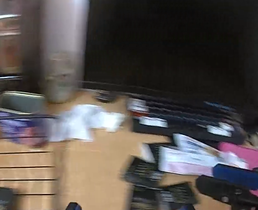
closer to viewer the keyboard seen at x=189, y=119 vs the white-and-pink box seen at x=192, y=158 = the white-and-pink box
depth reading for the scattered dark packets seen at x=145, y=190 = 275 mm
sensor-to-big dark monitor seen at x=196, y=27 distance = 279 mm
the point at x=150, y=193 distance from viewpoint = 272 mm
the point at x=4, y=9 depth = 270 mm
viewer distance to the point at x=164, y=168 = 315 mm
